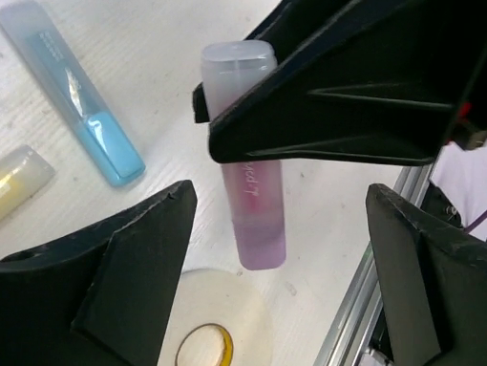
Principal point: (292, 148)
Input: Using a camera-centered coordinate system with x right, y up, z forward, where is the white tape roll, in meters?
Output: (-0.056, -0.103, 0.257)
